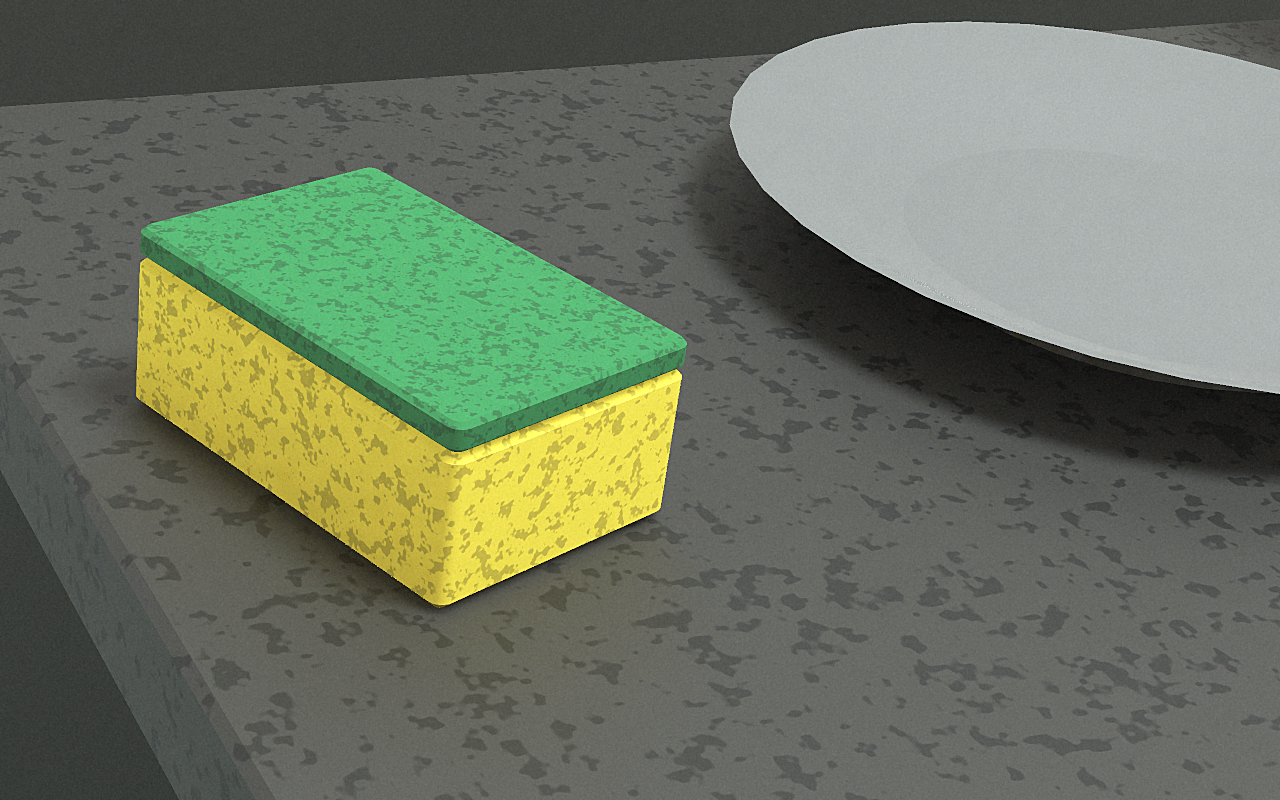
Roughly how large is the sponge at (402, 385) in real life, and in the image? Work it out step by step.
Real span ≈ 11.0 cm
Endpoints: (141, 242), (643, 517)
Apparent span = √((643 − 141)² + (517 − 242)²) = 572 px
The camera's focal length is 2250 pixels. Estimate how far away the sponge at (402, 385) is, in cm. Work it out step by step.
Depth = focal length × real span ÷ apparent span = 2250 × 11.0 ÷ 572 = 43.3 cm
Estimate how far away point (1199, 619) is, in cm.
43.4
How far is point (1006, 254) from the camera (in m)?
0.56
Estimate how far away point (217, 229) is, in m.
0.44
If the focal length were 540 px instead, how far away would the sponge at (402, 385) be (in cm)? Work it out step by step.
Depth = focal length × real span ÷ apparent span = 540 × 11.0 ÷ 572 = 10.4 cm
